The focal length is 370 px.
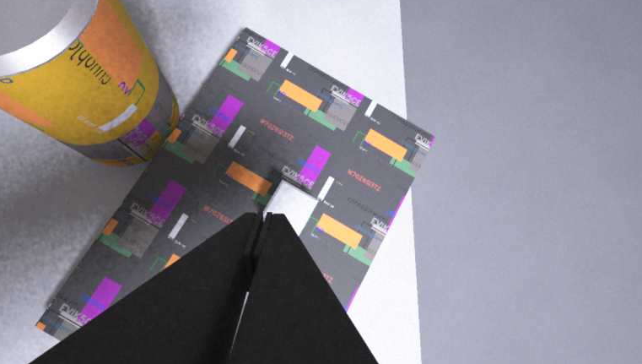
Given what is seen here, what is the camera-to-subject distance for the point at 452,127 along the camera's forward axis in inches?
10.40

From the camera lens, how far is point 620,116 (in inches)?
11.23

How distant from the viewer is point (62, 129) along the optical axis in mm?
157

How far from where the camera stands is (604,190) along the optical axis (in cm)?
27.0

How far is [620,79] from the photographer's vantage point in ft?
0.958

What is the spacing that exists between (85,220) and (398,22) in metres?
0.247

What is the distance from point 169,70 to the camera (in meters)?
0.243

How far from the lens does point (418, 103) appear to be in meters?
0.264

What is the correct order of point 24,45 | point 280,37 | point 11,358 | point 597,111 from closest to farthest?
point 24,45 → point 11,358 → point 280,37 → point 597,111

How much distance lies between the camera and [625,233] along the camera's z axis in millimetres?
266

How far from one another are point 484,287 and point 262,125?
0.177 metres

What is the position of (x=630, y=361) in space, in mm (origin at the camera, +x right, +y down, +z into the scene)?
(203, 118, 247)

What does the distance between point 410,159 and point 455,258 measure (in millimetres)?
73

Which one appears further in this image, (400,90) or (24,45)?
(400,90)

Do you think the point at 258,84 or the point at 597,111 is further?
the point at 597,111

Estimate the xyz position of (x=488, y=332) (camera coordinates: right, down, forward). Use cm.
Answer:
(10.7, 9.6, 23.8)

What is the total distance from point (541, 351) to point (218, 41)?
0.294 metres

